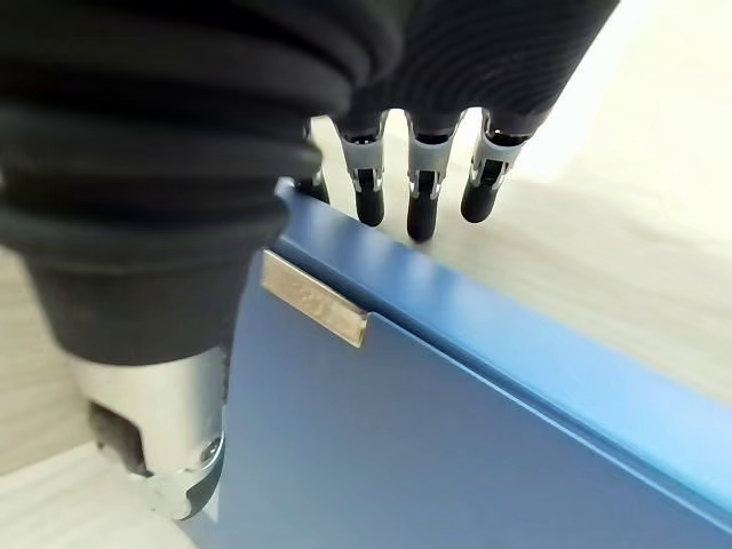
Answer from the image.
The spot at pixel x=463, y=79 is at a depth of 8 cm.
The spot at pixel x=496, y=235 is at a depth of 16 cm.
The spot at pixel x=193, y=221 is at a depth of 5 cm.
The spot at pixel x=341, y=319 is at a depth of 11 cm.
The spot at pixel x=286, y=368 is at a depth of 13 cm.
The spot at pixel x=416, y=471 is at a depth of 12 cm.
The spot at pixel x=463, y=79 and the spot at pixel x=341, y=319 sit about 7 cm from each other.
